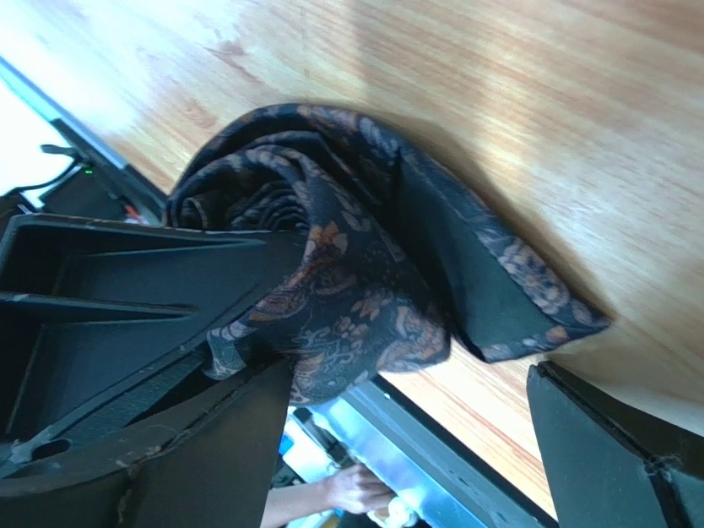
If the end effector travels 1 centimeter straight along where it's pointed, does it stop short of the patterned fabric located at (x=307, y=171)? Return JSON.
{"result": true}
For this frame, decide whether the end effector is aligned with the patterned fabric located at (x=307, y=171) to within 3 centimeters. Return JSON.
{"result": false}
